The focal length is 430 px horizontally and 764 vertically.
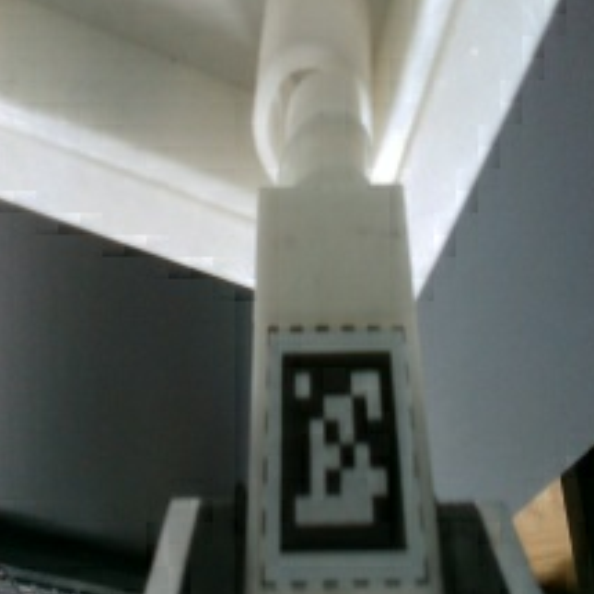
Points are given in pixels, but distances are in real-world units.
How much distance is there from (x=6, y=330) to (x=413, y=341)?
239 mm

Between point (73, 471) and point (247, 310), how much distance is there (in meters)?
0.19

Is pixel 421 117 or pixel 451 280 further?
pixel 451 280

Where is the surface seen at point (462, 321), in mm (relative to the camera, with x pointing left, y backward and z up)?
(-79, -206, -7)

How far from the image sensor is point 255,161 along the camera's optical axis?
5.56 inches

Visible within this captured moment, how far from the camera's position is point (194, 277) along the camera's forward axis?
205 millimetres

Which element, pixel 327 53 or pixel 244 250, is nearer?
pixel 327 53

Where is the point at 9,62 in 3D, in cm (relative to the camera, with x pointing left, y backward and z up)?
(8.6, -13.3, 4.0)

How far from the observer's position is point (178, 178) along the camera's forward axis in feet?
0.45

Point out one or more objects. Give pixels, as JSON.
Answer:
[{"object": "leg", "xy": [335, 352]}]

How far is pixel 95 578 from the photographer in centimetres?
40.2

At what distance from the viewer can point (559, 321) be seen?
0.659ft

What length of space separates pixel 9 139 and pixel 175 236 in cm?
5.1

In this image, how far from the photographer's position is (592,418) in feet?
0.78

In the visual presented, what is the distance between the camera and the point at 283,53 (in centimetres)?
11.7

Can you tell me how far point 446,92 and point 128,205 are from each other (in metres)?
0.10

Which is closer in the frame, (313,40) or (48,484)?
(313,40)

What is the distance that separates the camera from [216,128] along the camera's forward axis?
0.14 m
